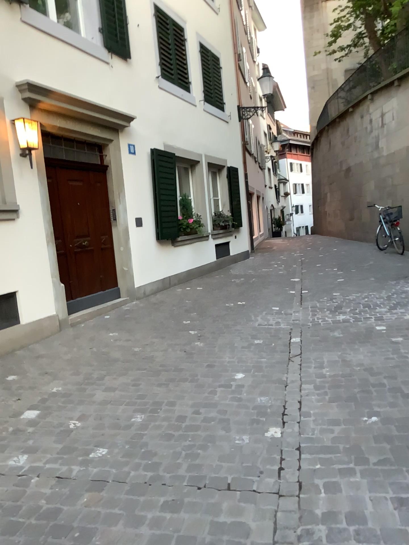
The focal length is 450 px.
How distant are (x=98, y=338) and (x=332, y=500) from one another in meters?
3.29

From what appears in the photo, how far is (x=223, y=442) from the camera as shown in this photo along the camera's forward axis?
2598 mm

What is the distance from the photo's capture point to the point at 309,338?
174 inches

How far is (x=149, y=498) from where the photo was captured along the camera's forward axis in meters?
2.13

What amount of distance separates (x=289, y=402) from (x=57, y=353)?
2399 mm

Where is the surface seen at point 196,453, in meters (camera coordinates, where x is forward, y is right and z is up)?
(2.49, -0.04, -1.03)

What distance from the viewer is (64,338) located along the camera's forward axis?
4.91 meters

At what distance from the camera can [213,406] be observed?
308cm

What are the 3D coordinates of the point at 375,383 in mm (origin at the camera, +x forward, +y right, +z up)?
(3191, 1209, -824)

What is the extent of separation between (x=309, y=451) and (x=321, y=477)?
24cm

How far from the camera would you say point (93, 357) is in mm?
4207

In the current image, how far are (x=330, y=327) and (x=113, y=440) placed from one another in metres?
2.73

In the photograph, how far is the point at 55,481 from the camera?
231 cm

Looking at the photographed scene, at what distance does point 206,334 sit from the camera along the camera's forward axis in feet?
15.8

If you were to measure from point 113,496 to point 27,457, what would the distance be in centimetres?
69

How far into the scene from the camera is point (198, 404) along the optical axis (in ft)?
10.3

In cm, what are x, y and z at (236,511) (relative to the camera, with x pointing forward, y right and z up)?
(202, 15, -109)
